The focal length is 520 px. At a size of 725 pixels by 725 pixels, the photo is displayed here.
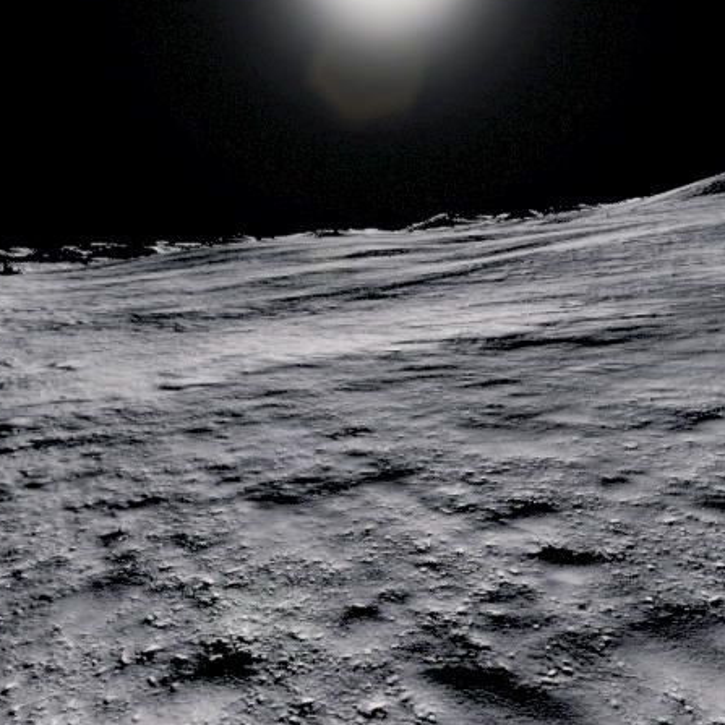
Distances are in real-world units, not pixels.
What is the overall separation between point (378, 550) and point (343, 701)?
2.08m

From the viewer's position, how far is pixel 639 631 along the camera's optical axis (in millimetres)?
4881

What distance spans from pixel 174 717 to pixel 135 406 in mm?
10808

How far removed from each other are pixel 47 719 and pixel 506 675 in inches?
155

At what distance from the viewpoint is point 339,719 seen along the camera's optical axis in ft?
13.9

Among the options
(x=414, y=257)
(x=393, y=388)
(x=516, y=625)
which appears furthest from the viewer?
(x=414, y=257)

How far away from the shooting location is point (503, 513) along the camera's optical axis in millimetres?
6947

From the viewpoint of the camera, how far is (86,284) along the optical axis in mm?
67440

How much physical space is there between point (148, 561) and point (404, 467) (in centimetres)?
407

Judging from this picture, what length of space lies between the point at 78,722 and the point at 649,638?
16.2ft

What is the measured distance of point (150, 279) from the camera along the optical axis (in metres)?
65.8

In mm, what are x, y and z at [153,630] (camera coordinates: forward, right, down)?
(5376, -2212, 2795)

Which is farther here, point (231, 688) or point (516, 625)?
point (516, 625)

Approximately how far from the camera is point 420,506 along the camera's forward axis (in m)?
7.31

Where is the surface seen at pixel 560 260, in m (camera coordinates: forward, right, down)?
(31.24, 11.33, -6.01)

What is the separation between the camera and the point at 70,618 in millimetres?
5649

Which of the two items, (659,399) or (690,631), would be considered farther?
(659,399)

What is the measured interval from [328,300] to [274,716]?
28.6 m

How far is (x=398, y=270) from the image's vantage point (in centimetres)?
4534

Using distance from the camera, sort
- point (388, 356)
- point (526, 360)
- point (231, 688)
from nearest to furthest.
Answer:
point (231, 688), point (526, 360), point (388, 356)

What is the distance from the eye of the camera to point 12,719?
14.5 ft

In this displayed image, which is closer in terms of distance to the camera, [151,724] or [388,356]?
[151,724]

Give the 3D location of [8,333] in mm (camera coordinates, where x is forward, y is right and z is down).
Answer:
(28902, -21094, -1735)
